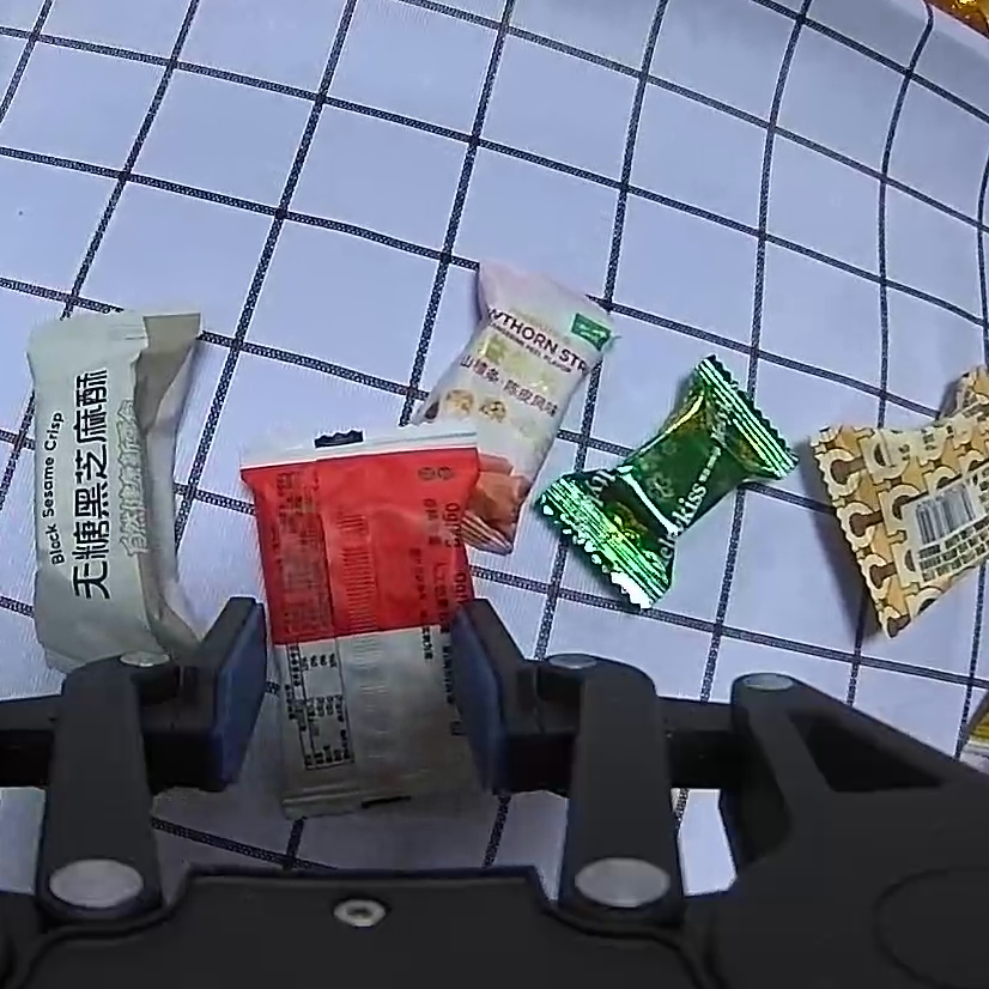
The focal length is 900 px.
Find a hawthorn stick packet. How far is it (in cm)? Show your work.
Position in the image: (523, 399)
Opposite edges: (440, 377), (556, 434)
Size in pixels = sqrt((556 - 440)**2 + (434 - 377)**2) = 129 px
Physical size ~ 2.8 cm
Depth = focal length * physical size / size in pixels = 900 * 2.8 / 129 = 19.5 cm
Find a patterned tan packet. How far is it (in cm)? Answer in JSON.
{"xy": [924, 495], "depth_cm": 18.5}
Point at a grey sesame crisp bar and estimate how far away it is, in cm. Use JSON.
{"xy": [98, 495], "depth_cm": 16.9}
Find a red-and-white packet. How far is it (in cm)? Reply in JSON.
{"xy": [362, 590], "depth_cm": 17.3}
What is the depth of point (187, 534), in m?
0.190
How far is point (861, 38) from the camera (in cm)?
21.9
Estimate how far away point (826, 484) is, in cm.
19.2
